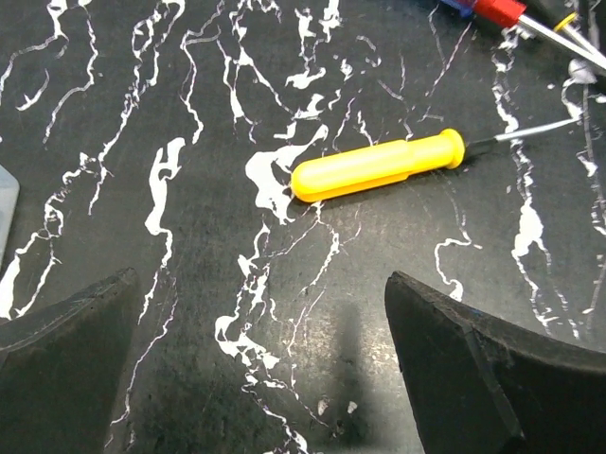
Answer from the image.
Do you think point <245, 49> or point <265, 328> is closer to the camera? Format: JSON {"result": "point <265, 328>"}
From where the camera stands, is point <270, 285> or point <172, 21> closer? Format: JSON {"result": "point <270, 285>"}
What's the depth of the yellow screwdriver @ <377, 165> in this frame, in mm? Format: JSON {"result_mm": 190}
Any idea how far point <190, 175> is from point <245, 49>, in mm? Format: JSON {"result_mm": 84}
